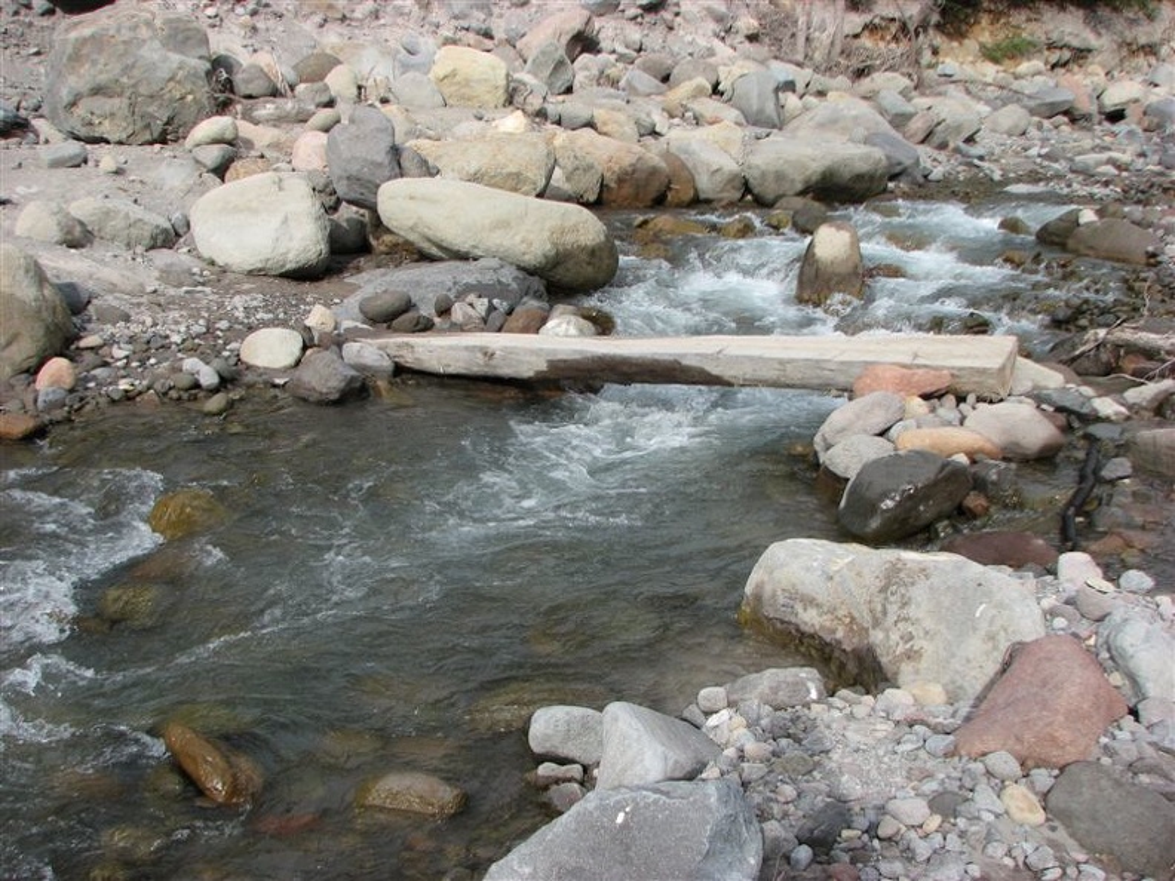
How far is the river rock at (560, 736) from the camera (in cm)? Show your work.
Edges: (527, 736), (602, 736)
Actual size ≈ 31.5 cm
Apparent size = 602 - 527 = 75 px
Focal length ≈ 1020 px
Depth = focal length × actual size / apparent size = 1020 × 31.5 / 75 = 428.4 cm
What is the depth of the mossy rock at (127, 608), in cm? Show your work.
Edges: (97, 606), (164, 606)
Actual size ≈ 36.1 cm
Apparent size = 164 - 97 = 67 px
Depth = focal length × actual size / apparent size = 1020 × 36.1 / 67 = 549.6 cm
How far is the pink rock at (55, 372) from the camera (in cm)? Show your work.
Edges: (35, 377), (76, 377)
Actual size ≈ 31.8 cm
Apparent size = 76 - 35 = 41 px
Depth = focal length × actual size / apparent size = 1020 × 31.8 / 41 = 791.1 cm
